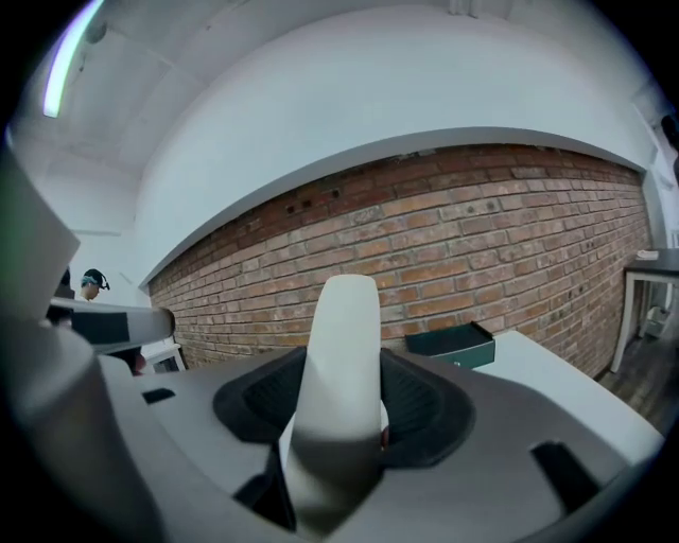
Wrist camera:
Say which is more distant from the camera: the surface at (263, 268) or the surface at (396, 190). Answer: The surface at (263, 268).
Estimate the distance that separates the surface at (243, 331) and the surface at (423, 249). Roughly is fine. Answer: Approx. 90 cm.
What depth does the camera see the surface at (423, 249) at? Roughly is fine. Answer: Approx. 49 cm.
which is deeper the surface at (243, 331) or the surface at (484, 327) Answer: The surface at (243, 331).
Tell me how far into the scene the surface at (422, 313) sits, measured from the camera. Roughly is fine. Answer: Approx. 50 cm.
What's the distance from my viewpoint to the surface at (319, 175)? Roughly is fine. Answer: Approx. 52 cm.
